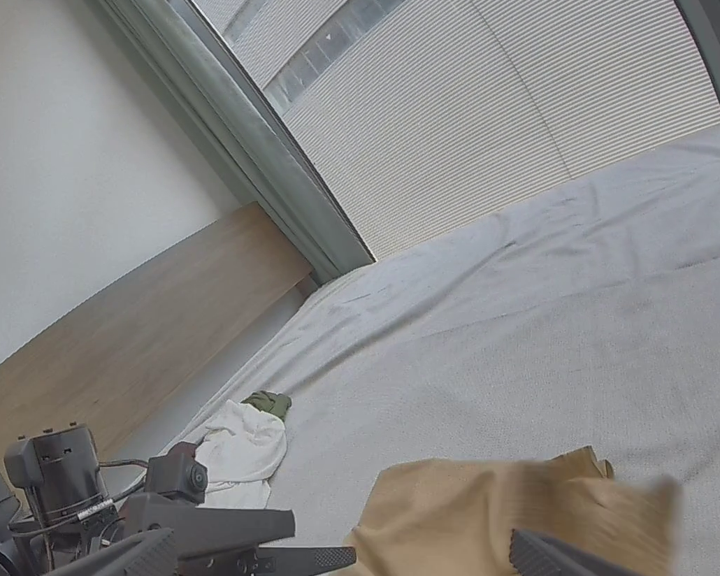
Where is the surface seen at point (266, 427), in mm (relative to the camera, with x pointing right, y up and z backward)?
(-154, -226, -553)

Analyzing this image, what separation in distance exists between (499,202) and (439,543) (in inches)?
46.52

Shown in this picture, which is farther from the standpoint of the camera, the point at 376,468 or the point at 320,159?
the point at 320,159

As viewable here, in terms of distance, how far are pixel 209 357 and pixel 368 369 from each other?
0.72 m

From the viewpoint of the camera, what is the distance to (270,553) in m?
0.19

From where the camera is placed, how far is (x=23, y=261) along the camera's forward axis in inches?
33.60

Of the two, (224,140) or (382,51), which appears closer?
(382,51)

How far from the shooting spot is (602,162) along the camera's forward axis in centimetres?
97.9

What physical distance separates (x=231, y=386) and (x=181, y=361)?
210mm

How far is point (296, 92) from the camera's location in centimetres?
137.5

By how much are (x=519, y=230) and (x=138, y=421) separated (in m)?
1.13

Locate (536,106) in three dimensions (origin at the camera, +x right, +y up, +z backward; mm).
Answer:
(532, 564, -1012)

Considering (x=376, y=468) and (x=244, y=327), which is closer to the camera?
(x=376, y=468)

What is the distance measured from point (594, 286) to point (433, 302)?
31.4 centimetres

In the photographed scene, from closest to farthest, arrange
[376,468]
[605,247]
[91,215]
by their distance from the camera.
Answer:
[376,468] → [605,247] → [91,215]

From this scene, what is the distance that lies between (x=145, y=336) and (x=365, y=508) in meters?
0.98

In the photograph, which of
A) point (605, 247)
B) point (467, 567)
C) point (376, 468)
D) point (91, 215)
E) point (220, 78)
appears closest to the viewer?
point (467, 567)

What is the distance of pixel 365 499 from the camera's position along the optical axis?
339 millimetres

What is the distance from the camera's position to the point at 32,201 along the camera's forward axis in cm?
92.3

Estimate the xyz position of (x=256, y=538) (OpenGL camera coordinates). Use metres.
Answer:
(-0.043, -0.103, -0.125)

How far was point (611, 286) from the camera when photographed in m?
0.41

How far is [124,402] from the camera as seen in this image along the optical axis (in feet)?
2.89

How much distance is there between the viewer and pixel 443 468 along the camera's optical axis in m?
0.27
